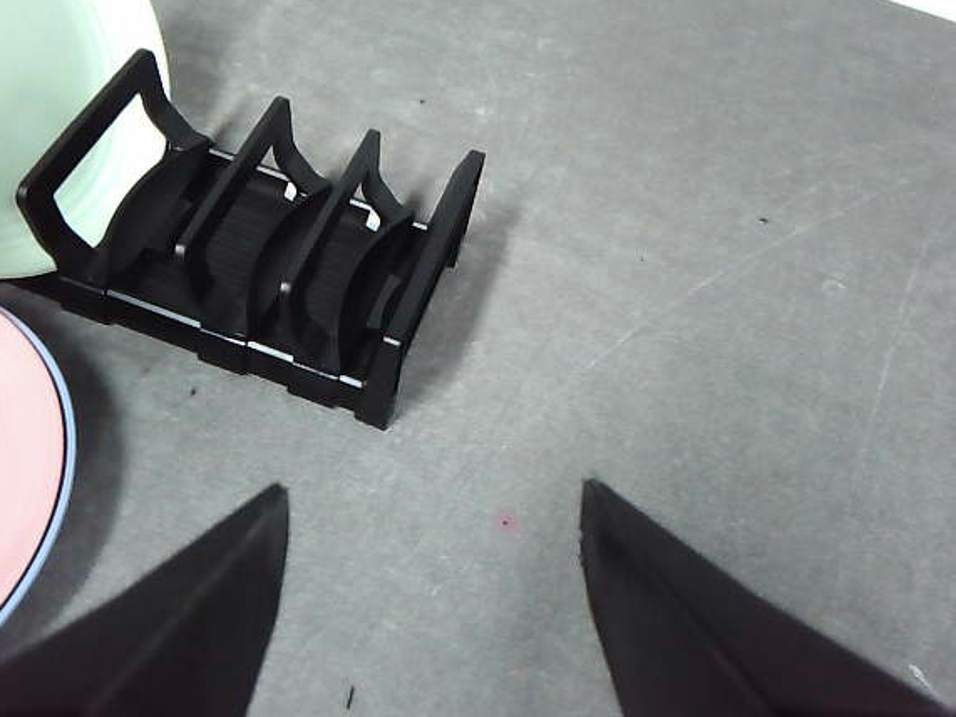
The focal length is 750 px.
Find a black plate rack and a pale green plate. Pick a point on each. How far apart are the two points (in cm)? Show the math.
Black plate rack: pixel (295, 277), depth ~ 31.0 cm
Pale green plate: pixel (12, 19), depth ~ 36.5 cm
Offset in the image plane ~ 19.4 cm
Depth offset = 36.5 - 31.0 = 5.5 cm
Total distance = sqrt(offset in the image plane**2 + depth offset**2) = sqrt(19.4**2 + 5.5**2) = 20.2 cm
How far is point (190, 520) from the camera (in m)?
0.33
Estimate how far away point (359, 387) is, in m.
0.35
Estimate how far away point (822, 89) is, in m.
0.55
